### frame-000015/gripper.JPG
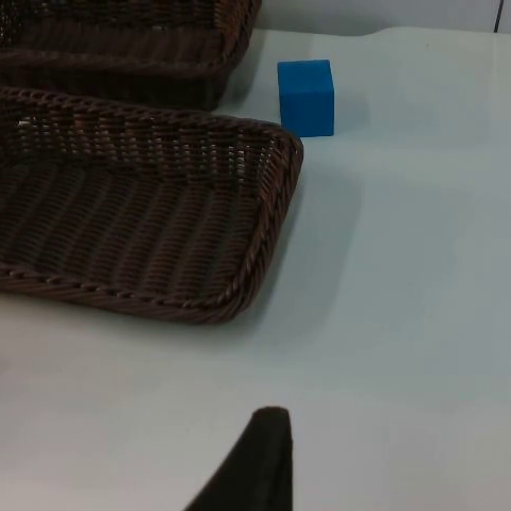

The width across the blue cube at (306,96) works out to 0.05 m.
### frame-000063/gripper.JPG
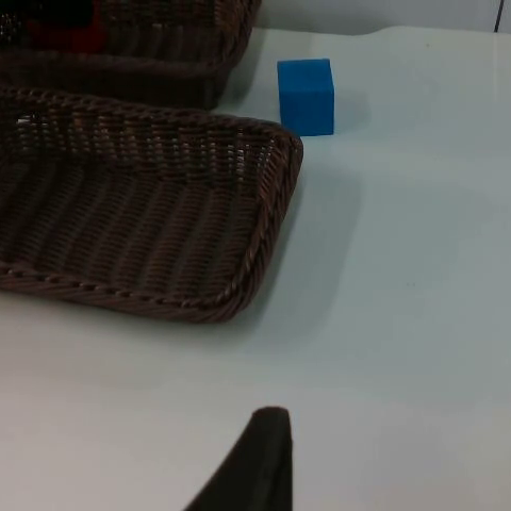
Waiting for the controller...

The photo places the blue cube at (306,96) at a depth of 0.57 m.
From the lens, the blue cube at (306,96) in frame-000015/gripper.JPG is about 0.57 m away.
